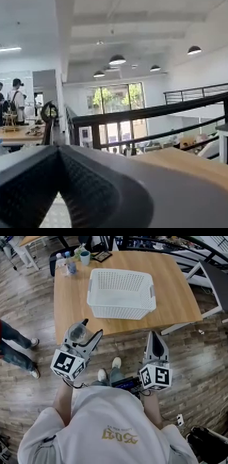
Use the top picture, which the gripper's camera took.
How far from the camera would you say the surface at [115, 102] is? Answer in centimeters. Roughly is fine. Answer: About 684 cm from the camera.
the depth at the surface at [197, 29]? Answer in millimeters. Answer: It's roughly 6067 mm from the lens.
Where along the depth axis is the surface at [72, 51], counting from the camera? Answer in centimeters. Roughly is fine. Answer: The camera is 582 cm from the surface at [72, 51].
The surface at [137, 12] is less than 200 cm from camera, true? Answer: No
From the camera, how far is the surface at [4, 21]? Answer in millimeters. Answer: It's roughly 3313 mm from the lens.
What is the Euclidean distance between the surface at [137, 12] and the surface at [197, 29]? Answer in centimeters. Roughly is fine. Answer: Approximately 308 cm.
